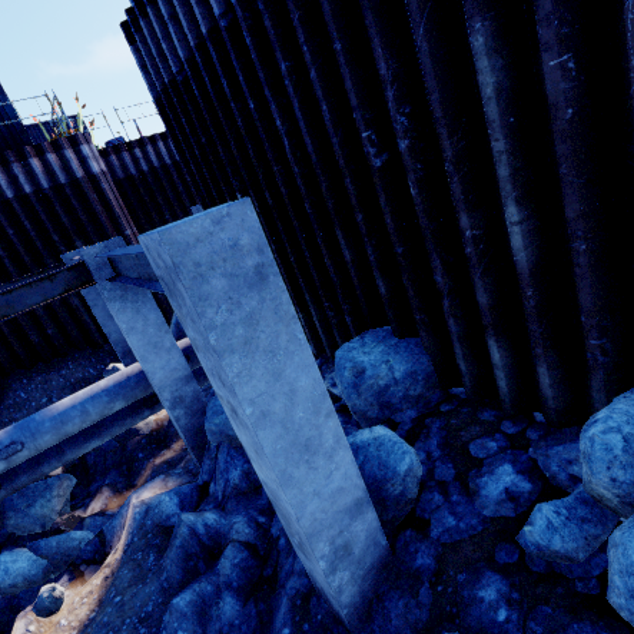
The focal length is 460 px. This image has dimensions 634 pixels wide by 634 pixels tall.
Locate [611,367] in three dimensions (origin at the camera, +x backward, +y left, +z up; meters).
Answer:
(-3.43, -2.33, -0.40)

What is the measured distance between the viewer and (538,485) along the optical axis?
3.62m

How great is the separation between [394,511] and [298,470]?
1.34 m

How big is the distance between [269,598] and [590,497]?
11.4ft

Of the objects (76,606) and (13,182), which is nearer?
(76,606)

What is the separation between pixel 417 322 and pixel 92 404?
6880 millimetres

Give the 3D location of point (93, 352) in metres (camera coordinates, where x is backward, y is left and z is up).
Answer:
(-16.01, 7.45, -1.24)

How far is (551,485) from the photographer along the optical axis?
3.55 m

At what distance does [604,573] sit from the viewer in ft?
9.35

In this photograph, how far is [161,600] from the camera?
5524mm

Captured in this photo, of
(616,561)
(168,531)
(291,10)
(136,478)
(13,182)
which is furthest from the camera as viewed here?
(13,182)

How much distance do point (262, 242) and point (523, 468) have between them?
2.94 metres

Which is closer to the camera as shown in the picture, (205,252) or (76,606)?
(205,252)

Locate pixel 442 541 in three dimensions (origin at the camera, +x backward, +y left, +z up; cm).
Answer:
(-371, -107, -189)

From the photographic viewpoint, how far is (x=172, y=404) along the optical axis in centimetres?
783

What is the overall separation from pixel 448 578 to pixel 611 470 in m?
1.55

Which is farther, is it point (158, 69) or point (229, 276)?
point (158, 69)

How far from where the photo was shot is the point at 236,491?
651 centimetres

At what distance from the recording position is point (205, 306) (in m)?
2.86

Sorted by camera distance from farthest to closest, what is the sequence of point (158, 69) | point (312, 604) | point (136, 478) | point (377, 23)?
point (136, 478), point (158, 69), point (312, 604), point (377, 23)

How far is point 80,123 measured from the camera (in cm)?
2002

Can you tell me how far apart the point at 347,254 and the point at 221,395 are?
289 centimetres

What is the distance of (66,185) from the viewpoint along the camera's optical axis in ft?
50.1
